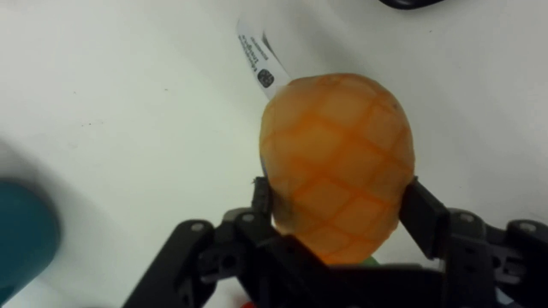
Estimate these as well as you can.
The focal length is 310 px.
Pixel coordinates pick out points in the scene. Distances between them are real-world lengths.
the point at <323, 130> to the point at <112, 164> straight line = 232 millimetres.
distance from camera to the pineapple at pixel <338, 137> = 134 millimetres.
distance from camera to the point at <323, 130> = 135 millimetres.
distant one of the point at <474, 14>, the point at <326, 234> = The point at <474, 14>.
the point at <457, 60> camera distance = 262 millimetres.
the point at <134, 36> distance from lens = 260 millimetres.
